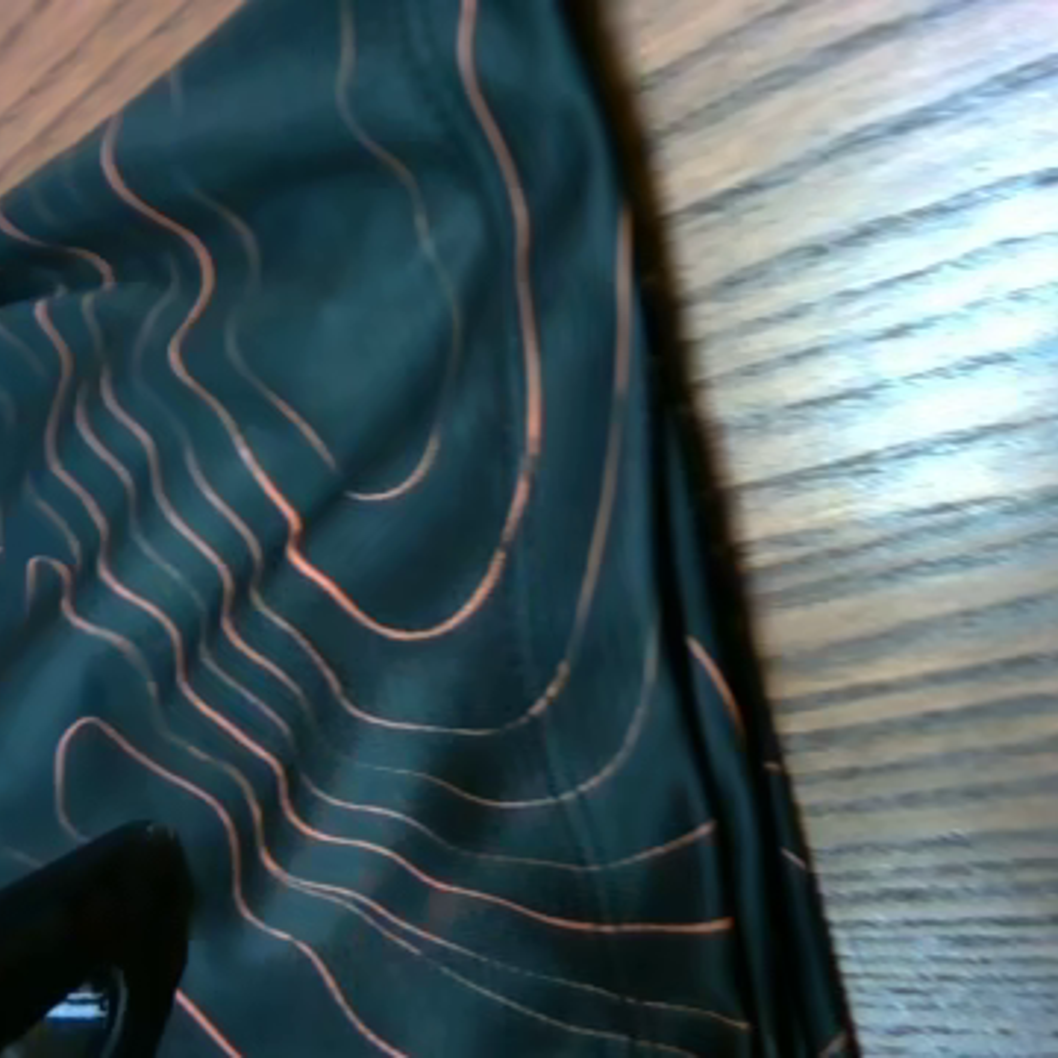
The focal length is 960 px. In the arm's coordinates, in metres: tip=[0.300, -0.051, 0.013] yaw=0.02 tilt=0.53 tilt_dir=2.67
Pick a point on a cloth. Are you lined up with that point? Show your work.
Cloth: at (207, 545)
Spot straight below the gripper: (707, 794)
Offset right in the picture ≈ -0.083 m
Offset up in the picture ≈ 0.022 m
Picture right, in the arm's axes = (cos(yaw), sin(yaw)) = (cos(0.02), sin(0.02)) = (1.000, 0.020)
Picture up, in the arm's axes = (-sin(yaw), cos(yaw)) = (-0.020, 1.000)
Move = offset right × picture right + offset up × picture up = -0.083 × (1.000, 0.020) + 0.022 × (-0.020, 1.000) = (-0.083, 0.020) m
Target = tip + move = (0.300, -0.051) + (-0.083, 0.020) = (0.217, -0.031) m
Distance to move = √((-0.083)² + 0.020²) = 0.085 m
Lined up (within 0.02 m)? 0.085 ≥ 0.02, so no
